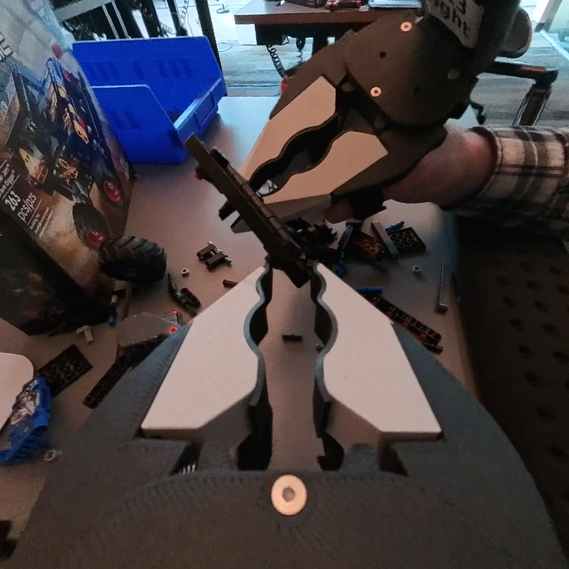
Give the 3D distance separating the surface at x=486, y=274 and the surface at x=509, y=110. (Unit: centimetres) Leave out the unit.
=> 258.3
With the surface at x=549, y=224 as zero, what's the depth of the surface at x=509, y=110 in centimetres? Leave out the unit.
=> 177.0
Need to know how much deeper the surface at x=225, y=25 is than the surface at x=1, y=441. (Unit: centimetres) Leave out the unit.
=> 351.4
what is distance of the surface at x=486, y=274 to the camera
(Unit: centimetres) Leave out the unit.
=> 23.7
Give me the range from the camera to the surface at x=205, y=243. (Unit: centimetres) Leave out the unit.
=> 32.2
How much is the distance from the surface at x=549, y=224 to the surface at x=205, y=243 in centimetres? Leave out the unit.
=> 33.6
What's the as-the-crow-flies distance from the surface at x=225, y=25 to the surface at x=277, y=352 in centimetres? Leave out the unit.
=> 481.6
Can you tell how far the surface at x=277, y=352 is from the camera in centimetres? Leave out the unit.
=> 23.1
